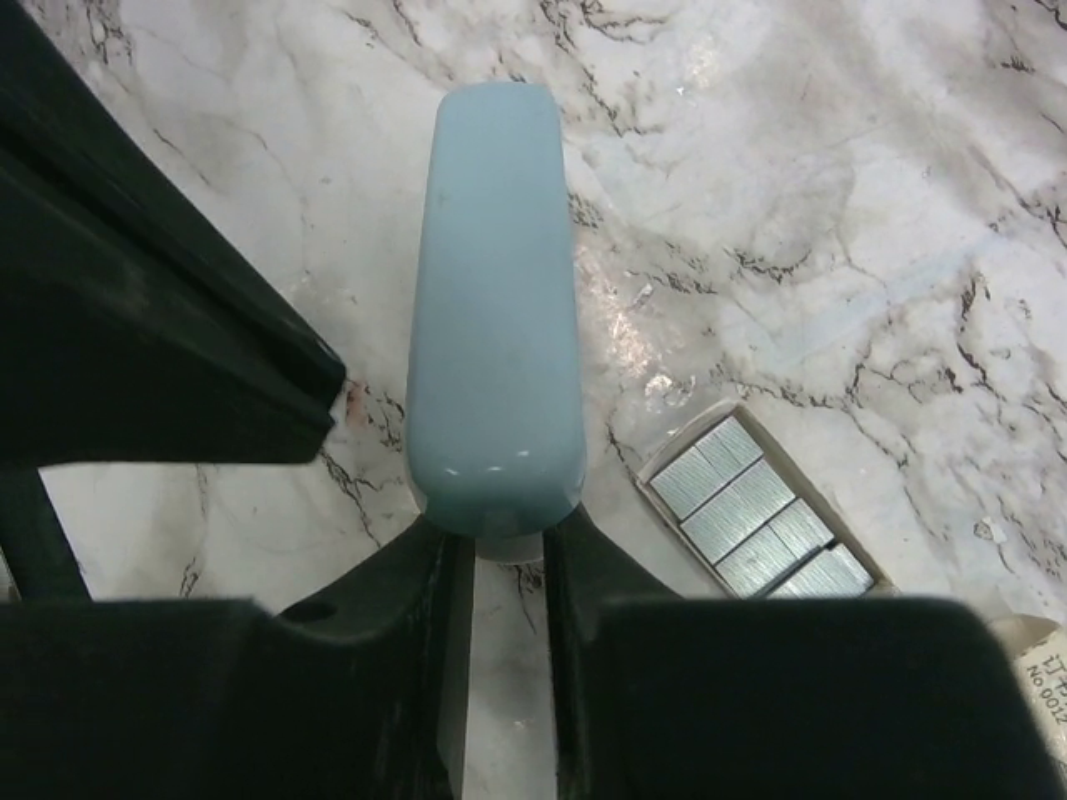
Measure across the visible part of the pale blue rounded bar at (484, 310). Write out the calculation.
Physical size ≈ 2.7 cm
Opposite edges: (415, 310), (576, 310)
Apparent size = 576 − 415 = 161 px
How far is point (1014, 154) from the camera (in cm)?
16.6
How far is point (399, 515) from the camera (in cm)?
17.2
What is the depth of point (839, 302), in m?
0.166
